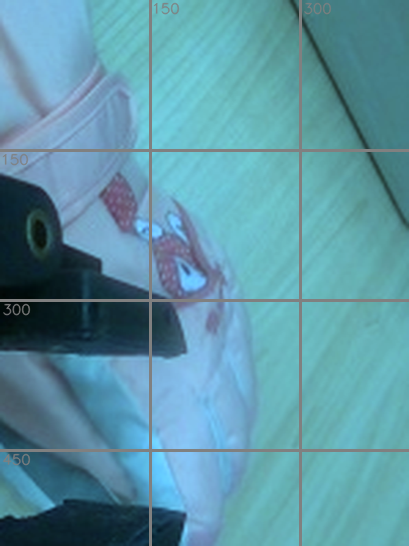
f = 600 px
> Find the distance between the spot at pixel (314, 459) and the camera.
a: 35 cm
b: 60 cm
a
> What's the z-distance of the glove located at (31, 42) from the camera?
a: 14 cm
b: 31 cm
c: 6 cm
a
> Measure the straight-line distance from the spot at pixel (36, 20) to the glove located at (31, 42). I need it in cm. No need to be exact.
1 cm
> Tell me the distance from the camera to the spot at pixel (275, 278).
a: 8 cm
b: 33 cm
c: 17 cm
b
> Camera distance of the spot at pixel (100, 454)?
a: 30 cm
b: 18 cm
b
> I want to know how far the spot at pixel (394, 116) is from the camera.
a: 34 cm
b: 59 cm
a
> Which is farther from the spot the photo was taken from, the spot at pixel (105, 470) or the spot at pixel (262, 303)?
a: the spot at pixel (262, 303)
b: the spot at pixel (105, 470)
a
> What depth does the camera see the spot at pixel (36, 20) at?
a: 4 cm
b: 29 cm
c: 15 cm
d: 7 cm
c
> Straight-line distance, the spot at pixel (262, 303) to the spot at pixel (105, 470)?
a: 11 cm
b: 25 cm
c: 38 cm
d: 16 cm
d
